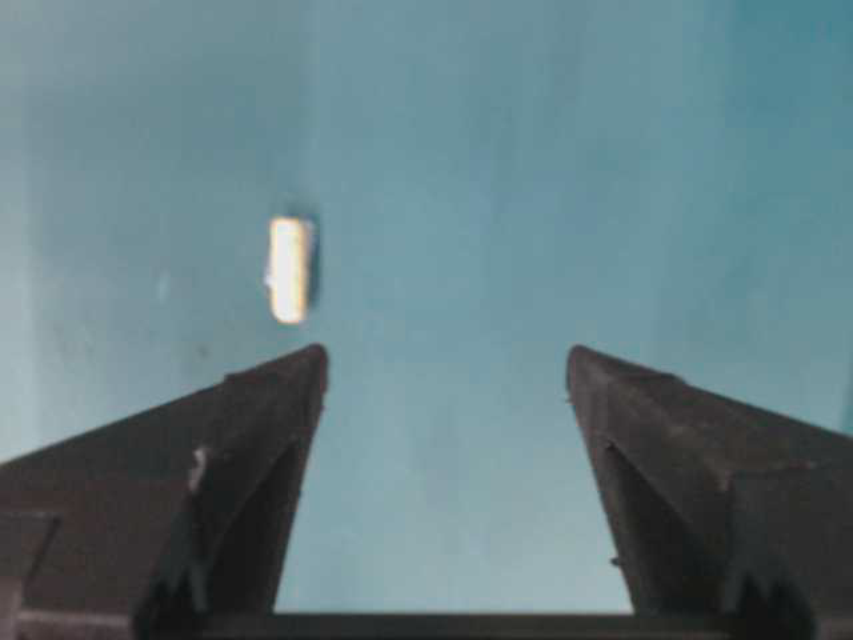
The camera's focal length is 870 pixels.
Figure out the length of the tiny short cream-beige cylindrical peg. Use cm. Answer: 2.7 cm
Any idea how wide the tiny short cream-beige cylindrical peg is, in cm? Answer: 1.0 cm
